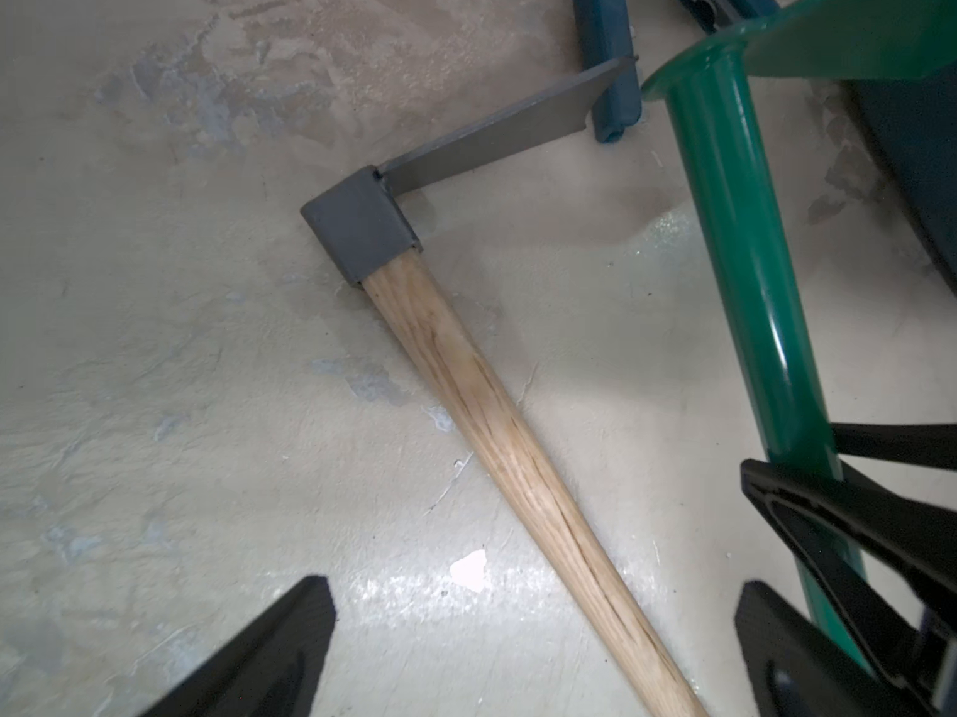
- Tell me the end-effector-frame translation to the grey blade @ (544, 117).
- 0.1 cm right / 9.4 cm up / 12.7 cm forward
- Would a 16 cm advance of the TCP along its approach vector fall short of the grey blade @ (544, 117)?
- No
